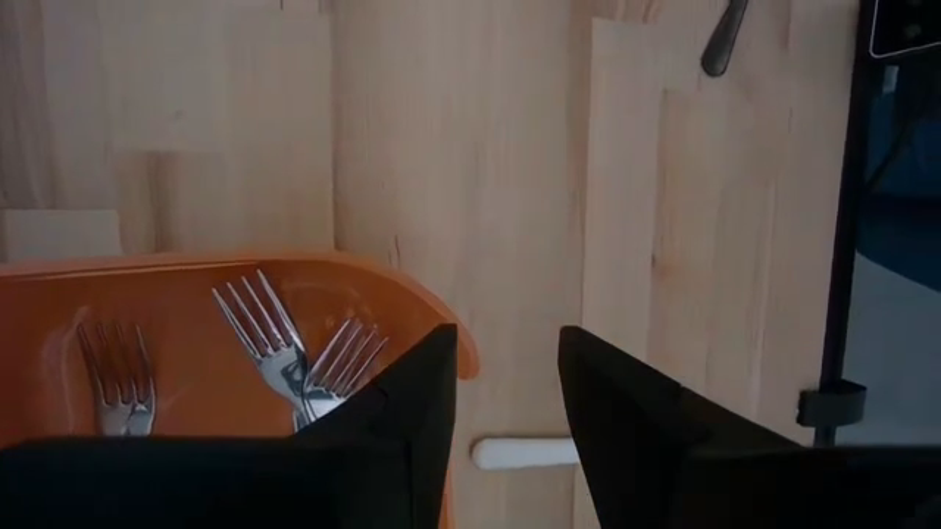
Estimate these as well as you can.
Does a leftward nudge carry the handle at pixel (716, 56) away from the centre or toward the centre of the image?
(A) away from the centre (B) toward the centre
(B) toward the centre
Would swinging the camera right bring the handle closer to the middle of the image?
(A) yes (B) no
(A) yes
